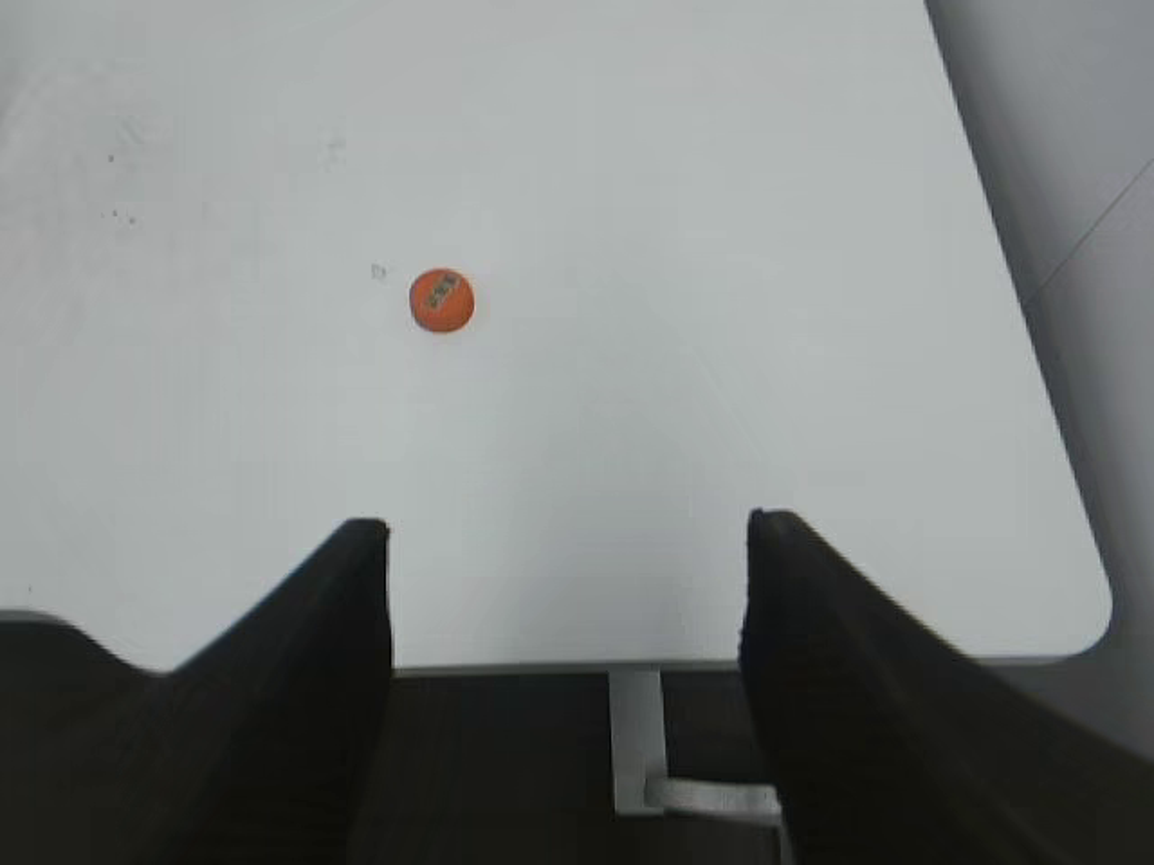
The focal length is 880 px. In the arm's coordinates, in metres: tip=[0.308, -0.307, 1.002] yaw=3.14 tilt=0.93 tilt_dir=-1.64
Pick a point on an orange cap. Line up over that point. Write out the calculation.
Orange cap: at (439, 296)
Going straight down, the gripper lands at: (507, 776)
Gap right in the picture ≈ -0.035 m
Gap up in the picture ≈ 0.200 m
Picture right, in the arm's axes = (cos(yaw), sin(yaw)) = (cos(3.14), sin(3.14)) = (-1.000, 0.002)
Picture up, in the arm's axes = (-sin(yaw), cos(yaw)) = (-0.002, -1.000)
Move = gap right * picture right + gap up * picture up = -0.035 * (-1.000, 0.002) + 0.200 * (-0.002, -1.000) = (0.035, -0.200) m
Target = tip + move = (0.308, -0.307) + (0.035, -0.200) = (0.343, -0.507) m
Distance to move = sqrt(0.035^2 + (-0.200)^2) = 0.203 m
Already lined up (within 0.02 m)? 0.203 >= 0.02, so no
